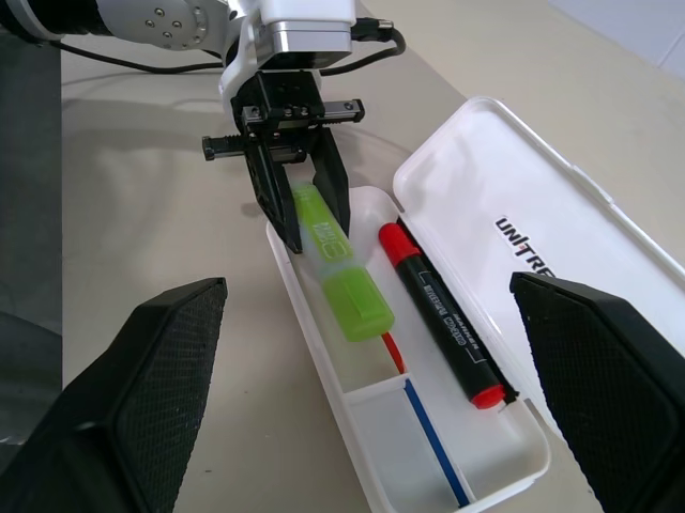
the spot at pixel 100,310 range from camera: 22.7 cm
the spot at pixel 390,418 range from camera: 20.6 cm
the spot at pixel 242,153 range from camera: 25.6 cm
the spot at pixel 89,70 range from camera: 37.1 cm
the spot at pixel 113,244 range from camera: 25.7 cm
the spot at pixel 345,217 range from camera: 25.6 cm
